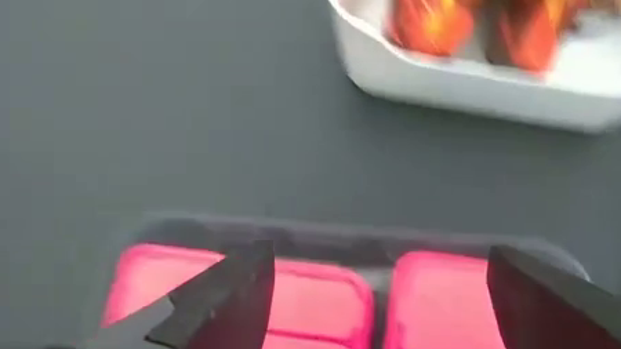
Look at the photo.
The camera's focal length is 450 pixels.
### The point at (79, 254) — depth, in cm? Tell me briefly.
The depth of the point at (79, 254) is 27.3 centimetres.

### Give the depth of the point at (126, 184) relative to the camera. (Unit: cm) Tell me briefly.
The point at (126, 184) sits 28.3 centimetres from the camera.

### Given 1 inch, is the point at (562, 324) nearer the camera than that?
no

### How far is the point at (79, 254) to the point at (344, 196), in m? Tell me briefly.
distance from the point at (79, 254) to the point at (344, 196) is roughly 0.160 metres

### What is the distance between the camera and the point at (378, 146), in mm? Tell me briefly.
The depth of the point at (378, 146) is 278 millimetres.

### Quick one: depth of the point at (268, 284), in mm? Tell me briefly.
In camera coordinates, the point at (268, 284) has a depth of 99 millimetres.

